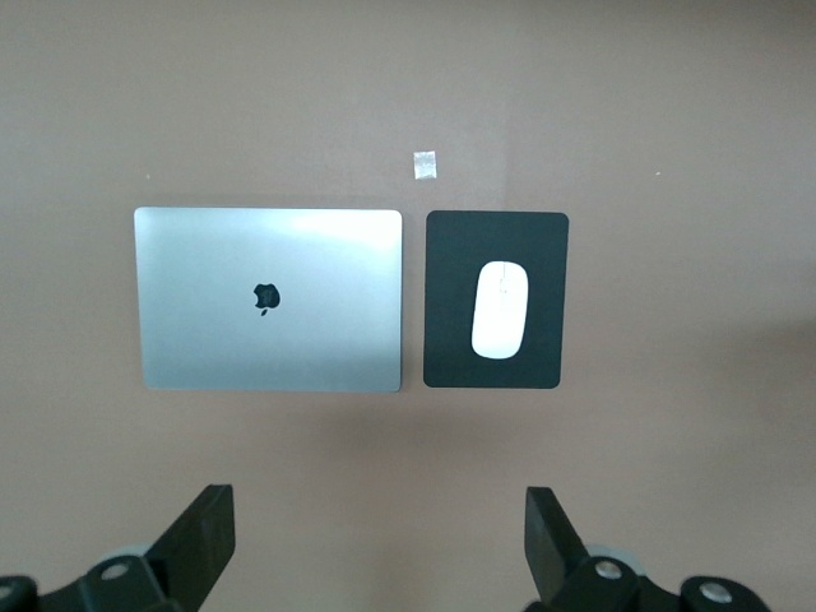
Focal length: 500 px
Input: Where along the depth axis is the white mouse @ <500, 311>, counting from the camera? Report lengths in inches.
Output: The camera is 23 in from the white mouse @ <500, 311>.
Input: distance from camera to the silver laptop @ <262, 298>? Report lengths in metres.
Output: About 0.57 m from the camera.
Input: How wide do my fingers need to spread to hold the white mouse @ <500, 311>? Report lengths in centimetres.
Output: The white mouse @ <500, 311>: about 6 cm.
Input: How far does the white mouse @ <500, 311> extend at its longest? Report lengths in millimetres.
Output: My estimate is 115 mm.
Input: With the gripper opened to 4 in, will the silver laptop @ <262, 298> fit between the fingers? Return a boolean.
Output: False
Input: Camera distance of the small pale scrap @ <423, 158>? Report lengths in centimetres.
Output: Close to 56 cm.
